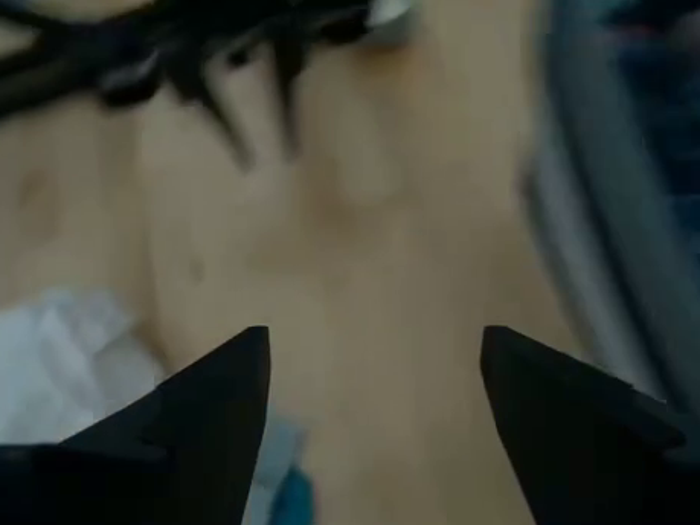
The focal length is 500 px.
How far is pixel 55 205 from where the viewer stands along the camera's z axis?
45.9cm

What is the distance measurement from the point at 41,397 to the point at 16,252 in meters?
0.221

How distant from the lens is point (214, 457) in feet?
0.229

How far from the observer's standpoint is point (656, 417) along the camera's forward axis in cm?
6.7

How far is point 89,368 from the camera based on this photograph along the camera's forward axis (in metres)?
0.305

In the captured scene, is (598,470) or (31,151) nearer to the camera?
(598,470)

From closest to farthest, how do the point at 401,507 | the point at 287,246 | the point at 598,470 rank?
the point at 598,470 → the point at 401,507 → the point at 287,246

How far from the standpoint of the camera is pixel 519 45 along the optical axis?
45.4cm

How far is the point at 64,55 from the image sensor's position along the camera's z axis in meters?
0.509

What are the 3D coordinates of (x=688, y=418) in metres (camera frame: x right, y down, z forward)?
(0.045, 0.021, 0.068)

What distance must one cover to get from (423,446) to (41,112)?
0.504 metres

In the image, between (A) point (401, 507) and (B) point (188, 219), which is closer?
(A) point (401, 507)

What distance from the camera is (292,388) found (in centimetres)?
36.7

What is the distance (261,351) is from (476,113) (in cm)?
39.1

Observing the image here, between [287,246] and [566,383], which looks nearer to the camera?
[566,383]

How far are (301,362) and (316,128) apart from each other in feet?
0.695

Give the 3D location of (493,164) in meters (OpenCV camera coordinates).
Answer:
(0.118, -0.081, 0.414)

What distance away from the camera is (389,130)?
43.8cm

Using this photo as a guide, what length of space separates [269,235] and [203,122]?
14.5cm

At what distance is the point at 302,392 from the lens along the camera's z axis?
1.196 feet

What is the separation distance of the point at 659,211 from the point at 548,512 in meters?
0.101

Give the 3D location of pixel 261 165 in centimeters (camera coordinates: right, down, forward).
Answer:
(-8.0, -8.7, 44.3)

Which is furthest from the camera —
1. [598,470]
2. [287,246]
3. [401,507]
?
[287,246]
